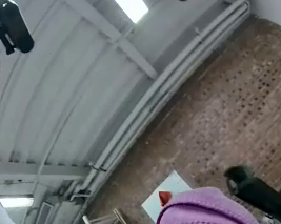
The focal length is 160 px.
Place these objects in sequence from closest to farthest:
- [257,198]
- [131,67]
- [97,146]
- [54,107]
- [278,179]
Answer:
[257,198]
[278,179]
[54,107]
[131,67]
[97,146]

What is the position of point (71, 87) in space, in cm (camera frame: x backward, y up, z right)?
(-188.9, 29.4, -77.1)

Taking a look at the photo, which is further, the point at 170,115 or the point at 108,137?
the point at 108,137

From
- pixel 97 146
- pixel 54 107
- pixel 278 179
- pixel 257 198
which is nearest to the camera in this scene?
pixel 257 198

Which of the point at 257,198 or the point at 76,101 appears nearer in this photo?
the point at 257,198

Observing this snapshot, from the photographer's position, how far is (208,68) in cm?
223.1

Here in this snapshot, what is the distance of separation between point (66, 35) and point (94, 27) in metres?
0.275

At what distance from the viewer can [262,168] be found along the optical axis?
1.345 metres

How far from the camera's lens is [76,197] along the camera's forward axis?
247.0 cm

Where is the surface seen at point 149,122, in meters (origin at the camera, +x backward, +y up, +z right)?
(-2.443, -0.153, 0.139)

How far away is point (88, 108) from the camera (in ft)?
7.149

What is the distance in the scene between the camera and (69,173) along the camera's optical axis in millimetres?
2261

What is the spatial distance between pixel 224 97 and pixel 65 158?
2412mm

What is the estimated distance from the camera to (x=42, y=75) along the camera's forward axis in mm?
1627

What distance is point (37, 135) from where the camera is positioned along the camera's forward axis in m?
1.892

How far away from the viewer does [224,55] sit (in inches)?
85.30

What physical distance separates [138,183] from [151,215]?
90.8cm

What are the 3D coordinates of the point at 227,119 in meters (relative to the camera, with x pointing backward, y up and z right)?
(-1.797, -0.043, 1.058)

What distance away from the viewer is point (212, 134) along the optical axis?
1837 millimetres

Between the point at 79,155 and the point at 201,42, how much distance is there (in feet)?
7.852

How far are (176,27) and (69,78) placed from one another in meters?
1.506

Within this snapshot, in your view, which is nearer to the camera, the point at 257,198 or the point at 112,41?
the point at 257,198

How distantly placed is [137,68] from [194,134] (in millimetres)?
1159
